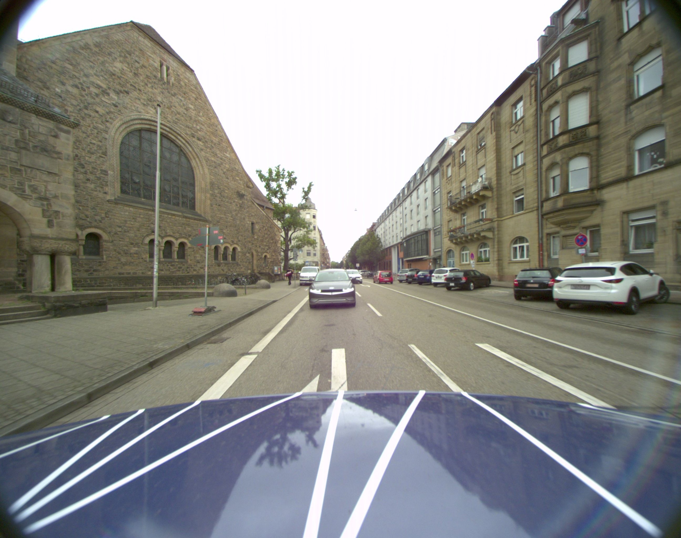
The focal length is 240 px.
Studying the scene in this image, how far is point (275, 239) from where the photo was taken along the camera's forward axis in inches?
1238

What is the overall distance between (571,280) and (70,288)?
1747cm

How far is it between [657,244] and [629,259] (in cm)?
122

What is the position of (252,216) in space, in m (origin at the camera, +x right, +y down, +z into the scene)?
(-10.31, -6.35, 27.44)

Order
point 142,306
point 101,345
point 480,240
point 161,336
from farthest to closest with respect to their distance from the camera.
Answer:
1. point 480,240
2. point 142,306
3. point 161,336
4. point 101,345

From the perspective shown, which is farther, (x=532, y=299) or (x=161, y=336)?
(x=532, y=299)

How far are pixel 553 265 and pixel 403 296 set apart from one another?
1053cm

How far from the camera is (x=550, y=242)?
1620 centimetres

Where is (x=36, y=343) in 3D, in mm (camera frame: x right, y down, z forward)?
(-6702, 1571, 5249)

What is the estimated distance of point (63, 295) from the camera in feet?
27.3

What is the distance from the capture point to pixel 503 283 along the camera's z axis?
65.0ft

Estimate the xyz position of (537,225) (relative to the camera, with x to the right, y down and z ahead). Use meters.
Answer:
(13.97, -3.28, 17.08)

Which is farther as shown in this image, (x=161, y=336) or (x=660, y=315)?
(x=660, y=315)

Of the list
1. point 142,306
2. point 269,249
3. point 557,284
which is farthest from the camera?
point 269,249

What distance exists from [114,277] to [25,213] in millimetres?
9044

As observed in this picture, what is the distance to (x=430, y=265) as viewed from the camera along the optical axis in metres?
36.5

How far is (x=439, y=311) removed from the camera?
957cm

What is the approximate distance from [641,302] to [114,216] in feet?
84.1

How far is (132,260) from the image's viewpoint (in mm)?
16054

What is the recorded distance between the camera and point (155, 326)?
6906mm

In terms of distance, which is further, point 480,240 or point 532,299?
point 480,240

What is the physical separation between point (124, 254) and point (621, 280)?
24.4 metres

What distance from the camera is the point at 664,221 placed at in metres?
10.4
